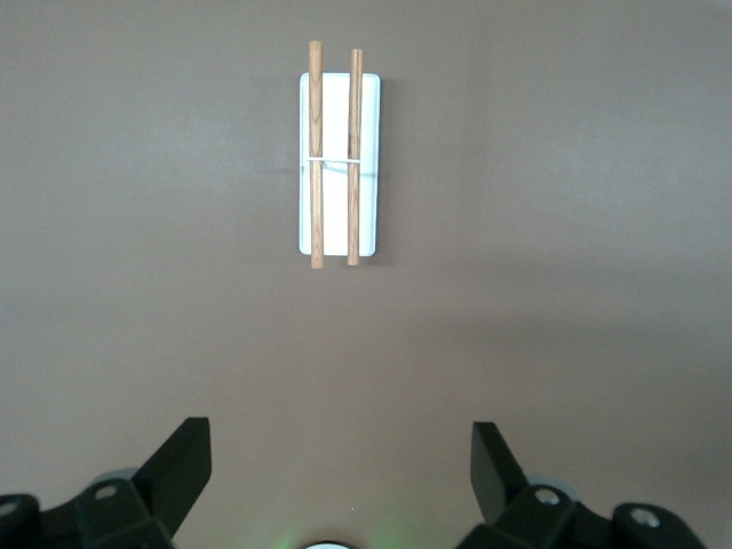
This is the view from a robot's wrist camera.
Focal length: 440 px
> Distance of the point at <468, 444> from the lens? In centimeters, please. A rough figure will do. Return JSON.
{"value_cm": 68}
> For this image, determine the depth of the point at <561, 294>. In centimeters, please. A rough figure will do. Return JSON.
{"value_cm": 64}
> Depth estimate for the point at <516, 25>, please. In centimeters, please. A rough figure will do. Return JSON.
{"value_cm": 57}
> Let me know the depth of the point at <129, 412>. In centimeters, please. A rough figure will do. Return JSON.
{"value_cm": 68}
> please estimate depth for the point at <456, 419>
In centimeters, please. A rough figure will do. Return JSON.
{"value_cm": 67}
